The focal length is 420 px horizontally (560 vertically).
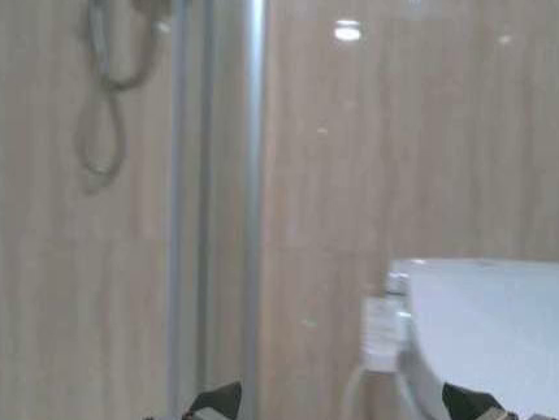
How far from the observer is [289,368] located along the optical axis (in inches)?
43.02

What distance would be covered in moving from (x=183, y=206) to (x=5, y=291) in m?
0.791

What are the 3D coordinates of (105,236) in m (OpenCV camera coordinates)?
(-0.480, 0.058, 1.237)

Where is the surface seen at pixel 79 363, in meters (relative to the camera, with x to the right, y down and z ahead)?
(-0.557, 0.326, 1.226)

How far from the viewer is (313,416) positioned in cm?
107.1

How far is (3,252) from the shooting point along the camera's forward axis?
1282mm

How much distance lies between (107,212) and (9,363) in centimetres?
43.2

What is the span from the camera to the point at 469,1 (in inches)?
41.55

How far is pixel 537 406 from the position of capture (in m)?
0.497

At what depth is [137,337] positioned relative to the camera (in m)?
1.200

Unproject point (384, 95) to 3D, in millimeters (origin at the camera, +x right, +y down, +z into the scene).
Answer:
(269, -216, 1075)

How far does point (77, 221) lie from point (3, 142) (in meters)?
0.278

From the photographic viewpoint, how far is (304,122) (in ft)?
3.669

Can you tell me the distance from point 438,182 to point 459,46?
264 mm

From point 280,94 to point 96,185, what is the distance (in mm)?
554

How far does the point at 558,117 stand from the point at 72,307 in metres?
1.351

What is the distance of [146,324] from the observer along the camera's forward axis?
3.931ft

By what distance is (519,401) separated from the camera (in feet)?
1.662
